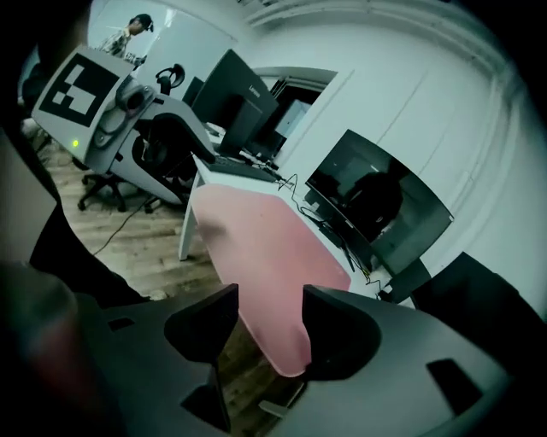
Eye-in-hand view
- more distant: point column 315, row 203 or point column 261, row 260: point column 315, row 203
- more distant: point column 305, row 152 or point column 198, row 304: point column 305, row 152
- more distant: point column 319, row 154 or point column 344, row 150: point column 319, row 154
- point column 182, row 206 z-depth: 119.5 centimeters
